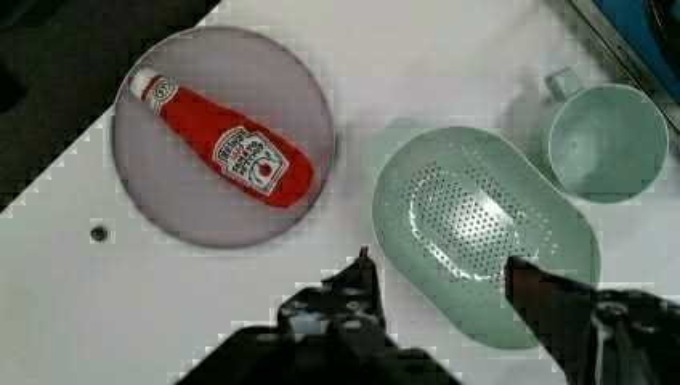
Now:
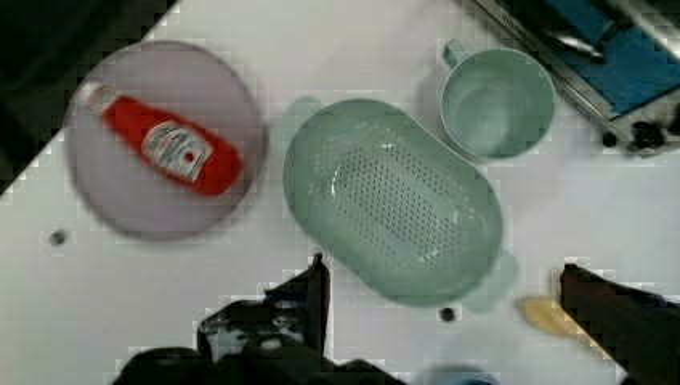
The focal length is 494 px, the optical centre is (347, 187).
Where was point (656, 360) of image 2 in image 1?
on the gripper
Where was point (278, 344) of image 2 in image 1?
on the gripper
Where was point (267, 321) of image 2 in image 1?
on the gripper
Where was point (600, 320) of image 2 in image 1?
on the gripper
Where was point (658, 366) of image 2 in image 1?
on the gripper
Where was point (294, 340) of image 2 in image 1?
on the gripper
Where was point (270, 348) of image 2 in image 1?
on the gripper
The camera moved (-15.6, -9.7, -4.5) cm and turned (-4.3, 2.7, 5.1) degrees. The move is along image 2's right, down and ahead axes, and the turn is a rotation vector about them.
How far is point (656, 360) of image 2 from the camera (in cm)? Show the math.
Same point in image 1: it moves with the camera, so can't triangulate
Depth by eye ≈ 12.1 cm
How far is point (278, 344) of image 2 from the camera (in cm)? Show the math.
Same point in image 1: it moves with the camera, so can't triangulate
Depth by eye ≈ 10.1 cm
